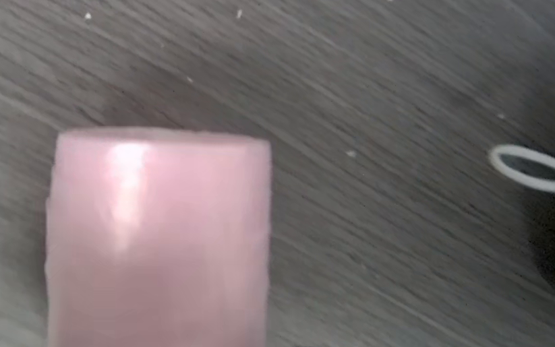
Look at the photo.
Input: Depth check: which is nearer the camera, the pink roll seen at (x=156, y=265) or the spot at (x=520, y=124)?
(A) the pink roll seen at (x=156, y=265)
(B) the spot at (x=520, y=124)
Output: A
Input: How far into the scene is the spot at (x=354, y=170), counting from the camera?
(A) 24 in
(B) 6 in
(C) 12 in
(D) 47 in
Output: B
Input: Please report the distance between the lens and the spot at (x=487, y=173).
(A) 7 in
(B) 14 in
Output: A
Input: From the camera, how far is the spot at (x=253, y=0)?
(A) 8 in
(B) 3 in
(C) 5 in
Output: C
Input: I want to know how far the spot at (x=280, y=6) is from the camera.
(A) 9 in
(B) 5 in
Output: B
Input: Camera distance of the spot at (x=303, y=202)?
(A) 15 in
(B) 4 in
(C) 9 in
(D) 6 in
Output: D
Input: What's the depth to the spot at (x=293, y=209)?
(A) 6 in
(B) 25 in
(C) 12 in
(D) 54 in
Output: A
